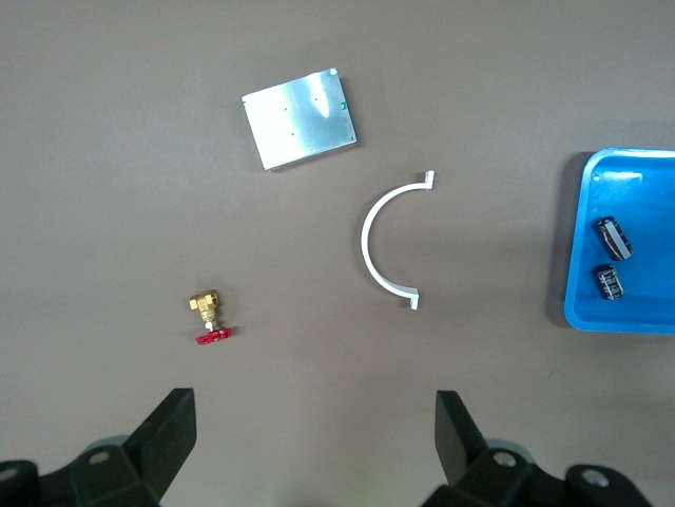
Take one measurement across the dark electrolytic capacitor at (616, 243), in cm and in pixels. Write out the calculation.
True size ≈ 6.6 cm
Edge pixels: (602, 219), (625, 258)
Apparent size = sqrt((625 - 602)^2 + (258 - 219)^2) = 45 px
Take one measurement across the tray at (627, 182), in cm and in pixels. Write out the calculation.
True size ≈ 26.4 cm
Edge pixels: (619, 148), (619, 331)
Apparent size = 331 - 148 = 183 px
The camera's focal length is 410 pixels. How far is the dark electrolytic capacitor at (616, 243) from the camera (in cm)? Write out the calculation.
Distance from the camera = focal length * true size / apparent size = 410 * 6.6 / 45 = 60.1 cm
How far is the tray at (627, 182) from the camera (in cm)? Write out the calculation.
Distance from the camera = focal length * true size / apparent size = 410 * 26.4 / 183 = 59.1 cm
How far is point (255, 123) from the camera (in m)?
0.540
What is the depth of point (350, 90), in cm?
57.2
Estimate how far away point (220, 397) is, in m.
0.646
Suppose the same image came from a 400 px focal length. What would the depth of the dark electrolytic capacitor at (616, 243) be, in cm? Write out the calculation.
Distance from the camera = focal length * true size / apparent size = 400 * 6.6 / 45 = 58.7 cm
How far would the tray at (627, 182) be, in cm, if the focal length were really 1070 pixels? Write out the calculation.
Distance from the camera = focal length * true size / apparent size = 1070 * 26.4 / 183 = 154.4 cm
